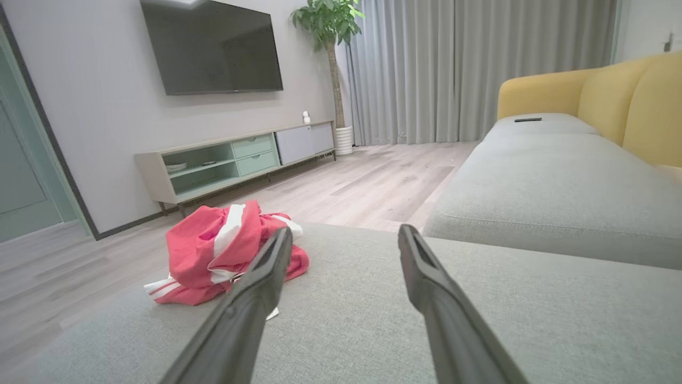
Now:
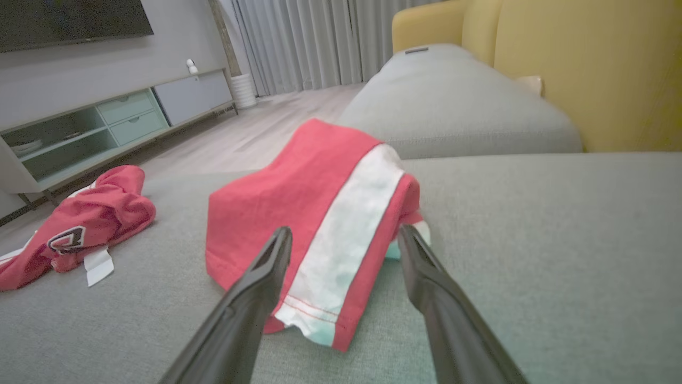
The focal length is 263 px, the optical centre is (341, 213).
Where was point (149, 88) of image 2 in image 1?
[272, 133]
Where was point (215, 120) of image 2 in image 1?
[315, 163]
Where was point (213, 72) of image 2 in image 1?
[323, 123]
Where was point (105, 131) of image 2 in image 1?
[233, 163]
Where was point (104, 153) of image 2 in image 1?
[228, 180]
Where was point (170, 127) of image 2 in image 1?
[281, 165]
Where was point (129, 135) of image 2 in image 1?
[249, 168]
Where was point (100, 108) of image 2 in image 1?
[234, 144]
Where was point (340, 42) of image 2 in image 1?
[440, 104]
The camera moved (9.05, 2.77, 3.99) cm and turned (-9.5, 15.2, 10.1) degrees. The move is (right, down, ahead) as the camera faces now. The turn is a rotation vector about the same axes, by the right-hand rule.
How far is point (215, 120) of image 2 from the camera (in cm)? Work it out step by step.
Same point in image 1: (315, 163)
Lens distortion: small
With the camera's turn undone = (315, 163) rotated by (9.5, -15.2, -10.1) degrees = (224, 123)
Parallax in x = 224 - 215 = 9 px, too small to triangulate
Estimated depth ≈ 290.5 cm
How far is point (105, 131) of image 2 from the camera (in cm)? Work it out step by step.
Same point in image 1: (233, 163)
Lens distortion: too large to triangulate
Estimated depth ≈ 173.7 cm
